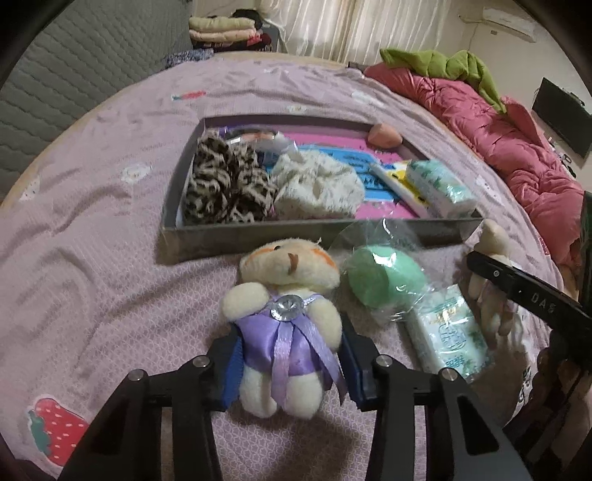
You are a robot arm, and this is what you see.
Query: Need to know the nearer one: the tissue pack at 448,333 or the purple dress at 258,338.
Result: Pretty sure it's the purple dress.
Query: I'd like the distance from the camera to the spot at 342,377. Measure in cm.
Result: I'd say 8.6 centimetres.
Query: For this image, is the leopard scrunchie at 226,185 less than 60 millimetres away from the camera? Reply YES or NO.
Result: NO
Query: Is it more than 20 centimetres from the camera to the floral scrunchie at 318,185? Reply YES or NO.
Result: NO
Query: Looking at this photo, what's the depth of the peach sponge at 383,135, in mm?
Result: 285 millimetres, roughly.
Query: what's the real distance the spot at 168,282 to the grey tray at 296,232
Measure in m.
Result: Around 0.088 metres.
